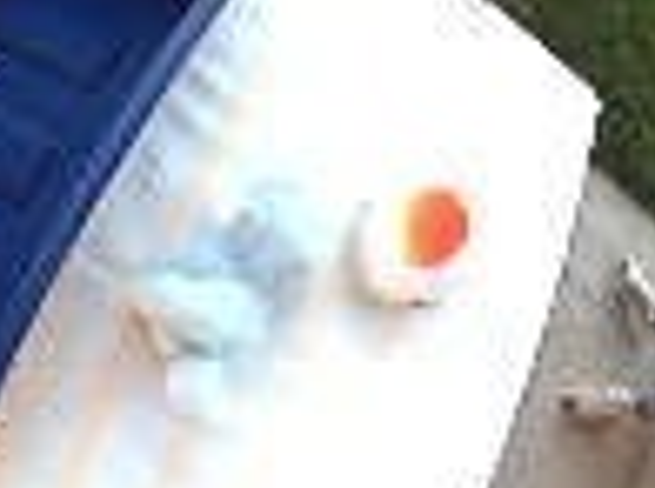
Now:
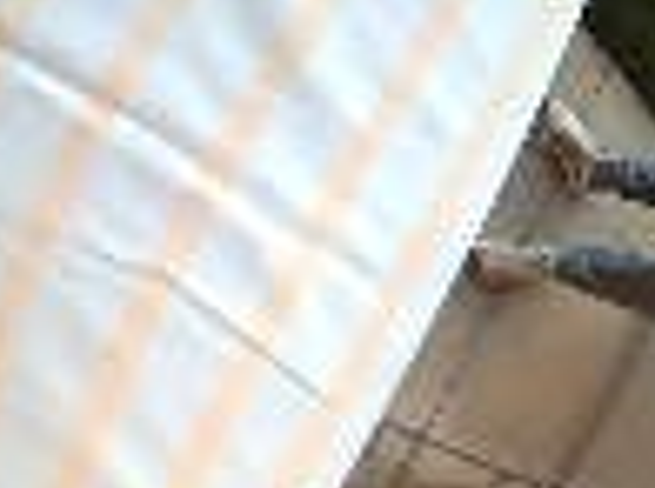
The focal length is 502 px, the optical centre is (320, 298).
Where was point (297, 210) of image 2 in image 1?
[413, 396]
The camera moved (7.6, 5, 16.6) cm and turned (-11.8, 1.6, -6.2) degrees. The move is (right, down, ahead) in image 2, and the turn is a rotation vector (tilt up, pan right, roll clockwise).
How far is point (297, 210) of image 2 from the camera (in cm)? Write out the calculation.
Same point in image 1: (413, 396)
Lens distortion: small
Corrected for the turn = (413, 396) rotated by (11.8, -1.6, 6.2) degrees = (392, 300)
Shift in x = 392 - 297 = 95 px
Pixels from centre = 392 - 320 = 72 px
Depth = (focal length × move right - pixels from centre × move ahead) / shift = (502 × 7.6 - 72 × 16.6) / 95 = (3815.2 - 1195.2) / 95 = 2620 / 95 = 27.6 cm
